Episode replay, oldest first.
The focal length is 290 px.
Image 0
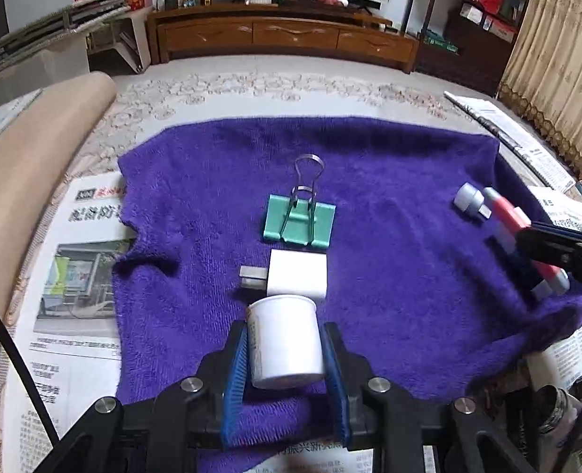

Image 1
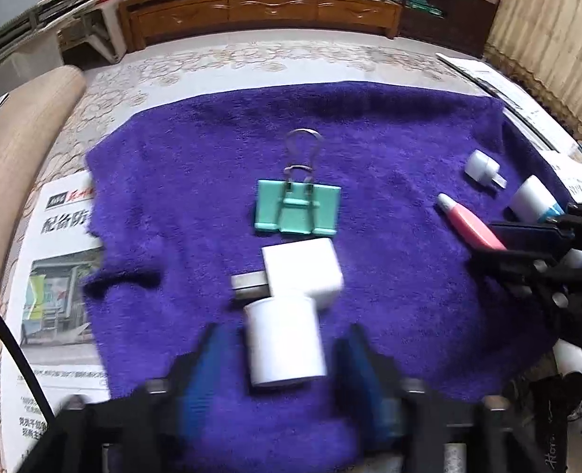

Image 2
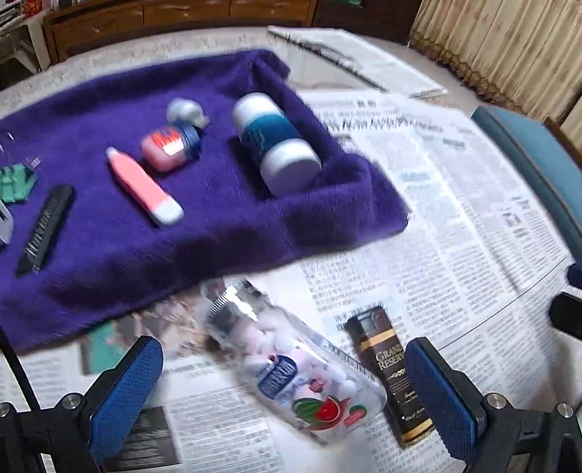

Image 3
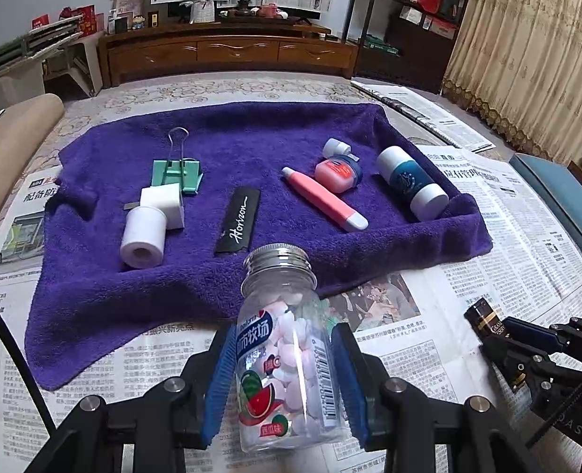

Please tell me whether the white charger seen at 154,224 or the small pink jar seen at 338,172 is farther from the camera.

the small pink jar

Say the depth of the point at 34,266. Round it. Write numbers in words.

sixteen centimetres

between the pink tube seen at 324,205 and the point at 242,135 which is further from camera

the point at 242,135

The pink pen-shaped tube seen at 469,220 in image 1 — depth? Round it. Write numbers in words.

sixteen centimetres

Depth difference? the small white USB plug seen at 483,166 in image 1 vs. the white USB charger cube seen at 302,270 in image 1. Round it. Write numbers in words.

seven centimetres

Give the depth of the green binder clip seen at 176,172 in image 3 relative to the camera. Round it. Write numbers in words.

twenty-two centimetres

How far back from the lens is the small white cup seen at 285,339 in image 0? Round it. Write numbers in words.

ten centimetres

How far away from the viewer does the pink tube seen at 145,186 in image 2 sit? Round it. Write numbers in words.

sixteen centimetres

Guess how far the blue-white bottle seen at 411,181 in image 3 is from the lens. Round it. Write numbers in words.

twenty-four centimetres

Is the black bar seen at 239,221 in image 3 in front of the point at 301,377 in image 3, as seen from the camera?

no

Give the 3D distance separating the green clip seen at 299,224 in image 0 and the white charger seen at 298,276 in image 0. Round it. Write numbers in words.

five centimetres

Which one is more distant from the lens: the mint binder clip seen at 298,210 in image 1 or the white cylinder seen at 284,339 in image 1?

the mint binder clip

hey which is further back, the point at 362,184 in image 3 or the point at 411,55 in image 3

the point at 411,55 in image 3

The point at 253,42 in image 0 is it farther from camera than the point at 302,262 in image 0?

yes

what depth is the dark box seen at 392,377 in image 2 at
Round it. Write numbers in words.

thirteen centimetres

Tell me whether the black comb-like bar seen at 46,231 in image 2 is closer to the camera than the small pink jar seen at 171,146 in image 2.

yes

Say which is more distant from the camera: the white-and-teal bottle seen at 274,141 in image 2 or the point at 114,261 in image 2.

the white-and-teal bottle seen at 274,141 in image 2

